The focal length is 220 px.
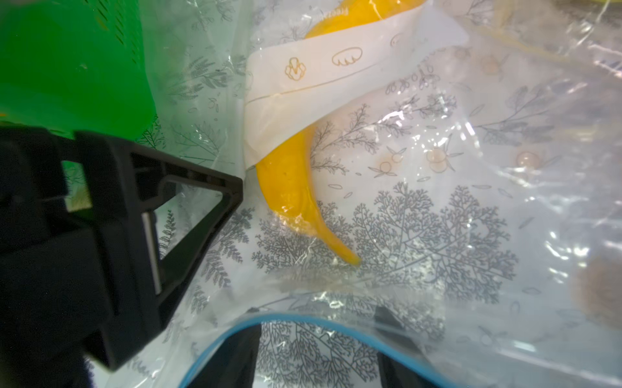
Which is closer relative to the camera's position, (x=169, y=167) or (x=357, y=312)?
(x=169, y=167)

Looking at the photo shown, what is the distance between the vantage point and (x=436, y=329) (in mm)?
112

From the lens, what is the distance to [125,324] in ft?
0.227

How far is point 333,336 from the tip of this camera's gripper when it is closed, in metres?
0.034

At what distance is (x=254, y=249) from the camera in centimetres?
13.9

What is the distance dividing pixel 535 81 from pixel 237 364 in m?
0.205

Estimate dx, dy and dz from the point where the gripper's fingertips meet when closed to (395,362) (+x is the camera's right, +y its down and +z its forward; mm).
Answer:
(26, 1, -24)

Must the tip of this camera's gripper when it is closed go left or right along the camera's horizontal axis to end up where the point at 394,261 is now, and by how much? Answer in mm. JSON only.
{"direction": "right", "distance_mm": 45}

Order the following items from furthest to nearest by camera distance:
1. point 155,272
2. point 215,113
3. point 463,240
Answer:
point 215,113, point 463,240, point 155,272

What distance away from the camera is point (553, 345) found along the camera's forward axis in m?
0.102

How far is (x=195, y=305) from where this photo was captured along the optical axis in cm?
13.8

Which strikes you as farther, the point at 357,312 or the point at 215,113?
the point at 215,113

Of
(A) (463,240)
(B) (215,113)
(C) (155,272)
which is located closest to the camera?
(C) (155,272)

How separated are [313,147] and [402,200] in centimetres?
6.5

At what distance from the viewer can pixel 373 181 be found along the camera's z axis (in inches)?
5.31

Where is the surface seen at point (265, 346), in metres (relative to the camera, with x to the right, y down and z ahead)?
(-0.027, 0.080, 0.125)

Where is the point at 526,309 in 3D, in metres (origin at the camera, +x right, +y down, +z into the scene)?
(0.105, 0.052, 0.107)

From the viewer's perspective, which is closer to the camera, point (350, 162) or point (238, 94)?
point (350, 162)

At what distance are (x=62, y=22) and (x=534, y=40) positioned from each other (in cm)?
26.0

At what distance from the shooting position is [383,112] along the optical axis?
0.144m

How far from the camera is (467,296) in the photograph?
4.43 inches

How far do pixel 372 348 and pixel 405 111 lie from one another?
13.2 centimetres

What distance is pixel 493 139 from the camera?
128 mm

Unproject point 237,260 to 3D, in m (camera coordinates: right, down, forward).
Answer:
(-0.048, 0.039, 0.139)

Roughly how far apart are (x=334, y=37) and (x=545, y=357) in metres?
0.188

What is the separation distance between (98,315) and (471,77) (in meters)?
0.207

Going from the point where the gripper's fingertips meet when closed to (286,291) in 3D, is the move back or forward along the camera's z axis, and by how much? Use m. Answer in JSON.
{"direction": "forward", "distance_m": 0.034}
